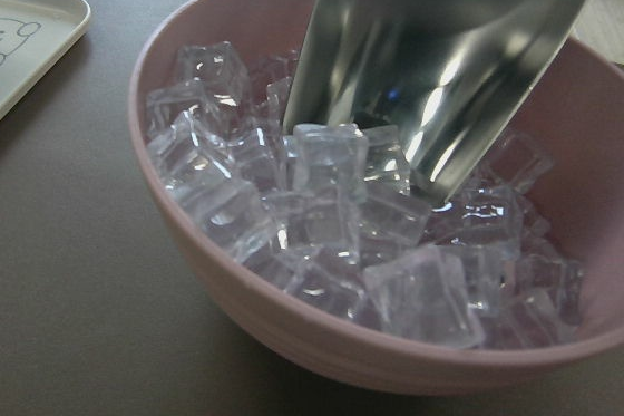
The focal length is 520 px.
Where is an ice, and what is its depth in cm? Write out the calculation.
Pixel: (415, 312)
Edge pixels: (382, 316), (465, 291)
Apparent size = √((465 - 382)² + (316 - 291)²) = 87 px
Physical size ≈ 2.7 cm
Distance from the camera = focal length · physical size / apparent size = 520 · 2.7 / 87 = 16.1 cm
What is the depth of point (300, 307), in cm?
12.6
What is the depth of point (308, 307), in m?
0.13
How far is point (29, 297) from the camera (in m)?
0.22
